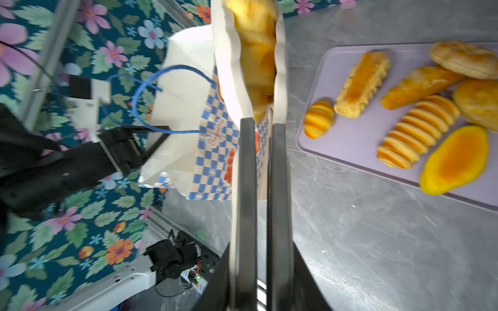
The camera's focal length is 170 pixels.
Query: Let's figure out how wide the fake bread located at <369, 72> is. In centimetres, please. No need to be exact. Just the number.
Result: 6
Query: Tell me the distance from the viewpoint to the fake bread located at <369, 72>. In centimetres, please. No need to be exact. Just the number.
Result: 37
